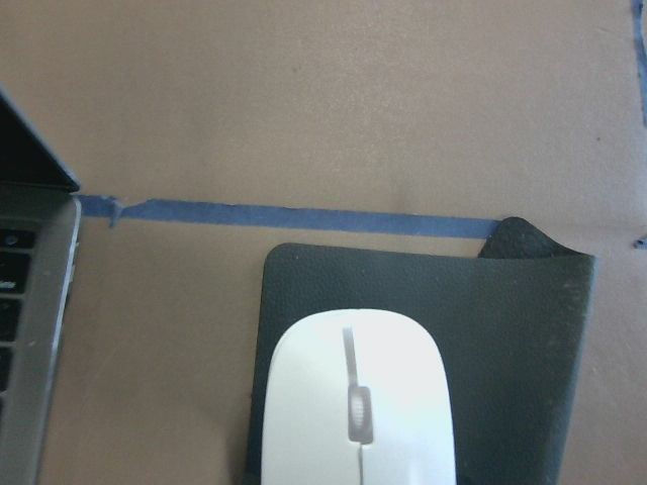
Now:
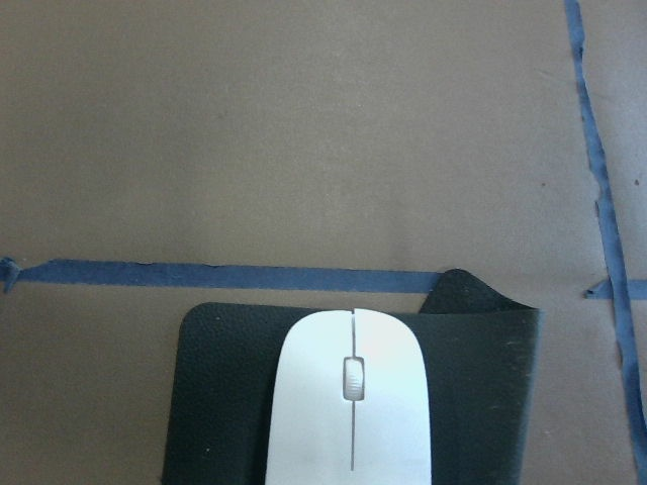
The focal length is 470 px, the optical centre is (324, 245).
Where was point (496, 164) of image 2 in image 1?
[554, 118]
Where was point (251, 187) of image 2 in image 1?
[323, 137]
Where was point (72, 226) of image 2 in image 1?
[165, 170]
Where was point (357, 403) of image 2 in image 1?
moved
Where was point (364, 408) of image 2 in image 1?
moved
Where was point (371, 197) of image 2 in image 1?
[435, 148]
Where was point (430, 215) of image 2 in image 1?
[490, 166]
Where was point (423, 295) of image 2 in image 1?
[482, 240]
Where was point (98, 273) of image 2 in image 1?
[190, 212]
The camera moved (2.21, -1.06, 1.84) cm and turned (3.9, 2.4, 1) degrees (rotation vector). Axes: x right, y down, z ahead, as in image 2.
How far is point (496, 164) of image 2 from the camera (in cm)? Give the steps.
Match in image 1: (554, 118)
Lens distortion: small
Without the rotation = (554, 118) rotated by (-3.9, -2.4, -1) degrees = (525, 150)
Shift in x = 525 - 496 = 29 px
Pixels from centre = 525 - 324 = 201 px
Depth = (focal length * move right - pixels from centre * move ahead) / shift = (470 * 2.21 - 201 * 1.84) / 29 = (1038.7 - 369.84) / 29 = 668.86 / 29 = 23.1 cm
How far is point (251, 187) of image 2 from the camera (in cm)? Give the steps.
Match in image 1: (323, 137)
Lens distortion: small
Without the rotation = (323, 137) rotated by (-3.9, -2.4, -1) degrees = (302, 170)
Shift in x = 302 - 251 = 51 px
Pixels from centre = 302 - 324 = -22 px
Depth = (focal length * move right - pixels from centre * move ahead) / shift = (470 * 2.21 - (-22) * 1.84) / 51 = (1038.7 - (-40.48)) / 51 = 1079.18 / 51 = 21.2 cm
